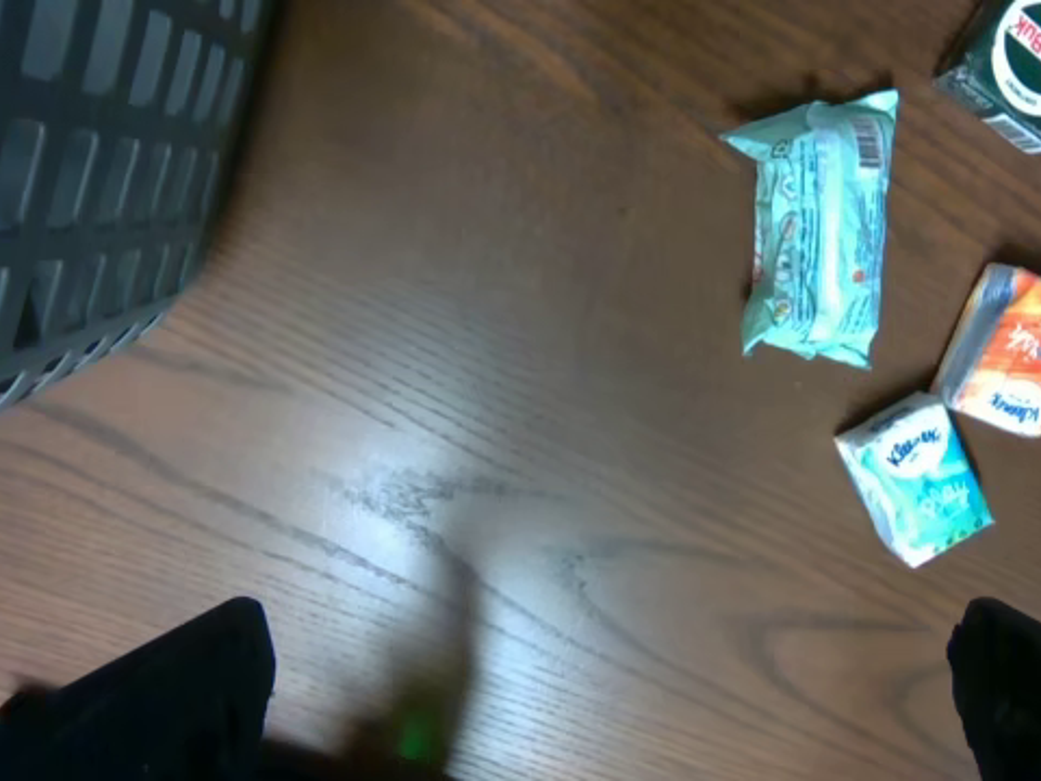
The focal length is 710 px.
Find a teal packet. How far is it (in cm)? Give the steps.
Position in the image: (820, 148)
Edge pixels: (790, 350), (812, 103)
Span in the image = sqrt((812 - 790)^2 + (350 - 103)^2) = 248 px
Physical span: about 10.7 cm
Depth = focal length * physical span / span in the image = 710 * 10.7 / 248 = 30.6 cm
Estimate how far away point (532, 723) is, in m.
0.391
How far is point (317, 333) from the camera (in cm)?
33.5
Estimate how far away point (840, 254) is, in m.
0.310
